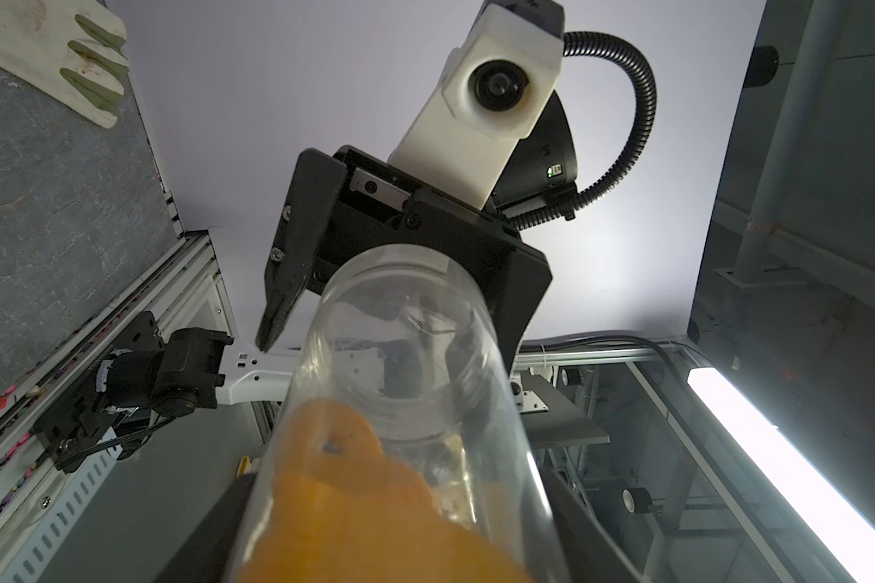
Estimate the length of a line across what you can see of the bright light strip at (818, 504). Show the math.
Real size ≈ 5.6 cm
Edge pixels: (803, 519), (835, 489)
Size in the image = √((835 − 803)² + (519 − 489)²) = 44 px
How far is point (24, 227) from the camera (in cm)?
39.2
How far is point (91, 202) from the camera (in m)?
0.48
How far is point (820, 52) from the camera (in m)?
1.64
